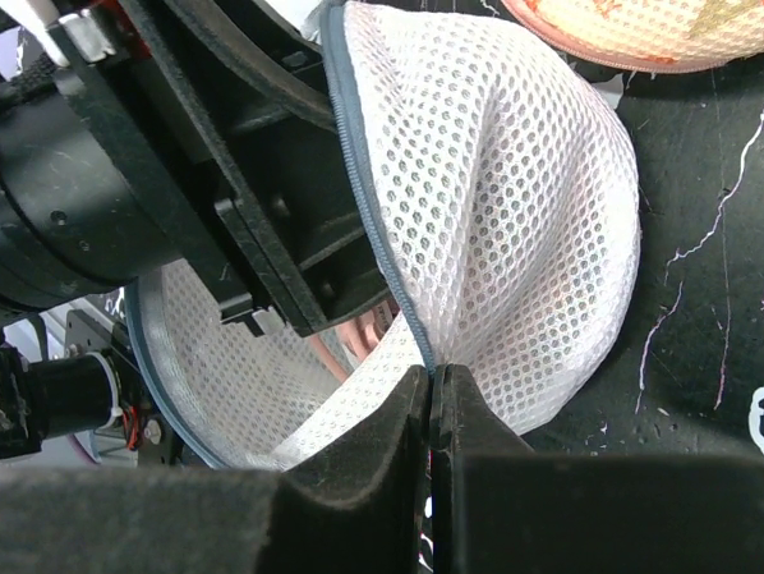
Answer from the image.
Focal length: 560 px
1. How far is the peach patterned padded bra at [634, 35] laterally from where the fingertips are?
6.0 centimeters to the right
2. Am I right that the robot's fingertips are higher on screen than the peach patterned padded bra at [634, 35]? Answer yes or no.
no
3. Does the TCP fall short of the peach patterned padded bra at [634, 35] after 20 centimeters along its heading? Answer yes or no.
no
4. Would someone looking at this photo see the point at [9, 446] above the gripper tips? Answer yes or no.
no
